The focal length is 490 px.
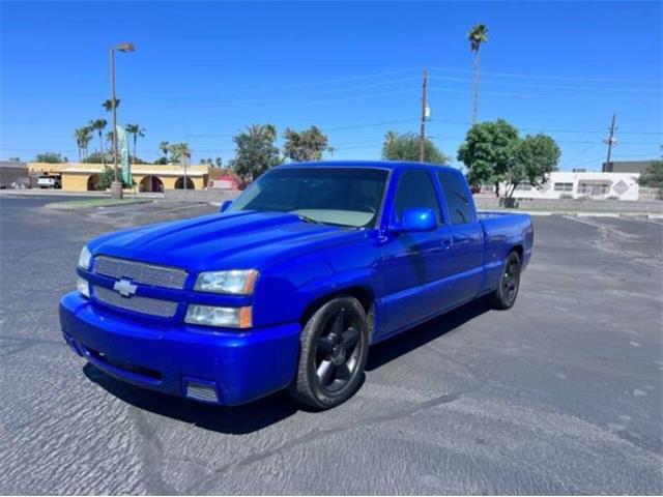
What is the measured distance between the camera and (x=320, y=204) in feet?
14.3

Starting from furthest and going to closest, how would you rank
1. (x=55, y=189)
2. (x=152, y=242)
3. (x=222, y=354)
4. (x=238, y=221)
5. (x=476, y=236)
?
(x=55, y=189) > (x=476, y=236) > (x=238, y=221) > (x=152, y=242) > (x=222, y=354)

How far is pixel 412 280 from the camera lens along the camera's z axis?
13.6ft

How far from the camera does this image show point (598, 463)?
9.64 feet

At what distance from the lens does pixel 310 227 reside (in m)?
3.78

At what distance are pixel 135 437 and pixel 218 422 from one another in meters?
0.51

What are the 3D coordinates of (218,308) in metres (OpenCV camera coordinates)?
(-0.64, 0.34, 2.81)

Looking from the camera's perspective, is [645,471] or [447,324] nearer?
[645,471]

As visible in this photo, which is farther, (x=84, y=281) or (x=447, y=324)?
(x=447, y=324)

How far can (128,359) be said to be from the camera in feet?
9.77

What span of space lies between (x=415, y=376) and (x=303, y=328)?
145cm

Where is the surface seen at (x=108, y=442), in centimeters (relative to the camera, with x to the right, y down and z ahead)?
(-134, 117, 298)

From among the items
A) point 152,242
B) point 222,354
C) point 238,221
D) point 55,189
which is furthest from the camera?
point 55,189

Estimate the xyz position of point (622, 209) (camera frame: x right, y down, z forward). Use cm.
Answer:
(2120, -283, 3606)

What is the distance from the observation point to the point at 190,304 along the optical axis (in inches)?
112

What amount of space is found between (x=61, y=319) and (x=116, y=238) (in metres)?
0.70

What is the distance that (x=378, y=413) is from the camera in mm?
3469

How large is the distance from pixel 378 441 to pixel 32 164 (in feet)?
289

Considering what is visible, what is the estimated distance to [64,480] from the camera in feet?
8.51

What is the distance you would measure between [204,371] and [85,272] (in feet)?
4.39

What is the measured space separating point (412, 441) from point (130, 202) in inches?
1013

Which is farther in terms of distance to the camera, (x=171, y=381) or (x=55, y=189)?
(x=55, y=189)

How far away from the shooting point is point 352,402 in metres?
3.63
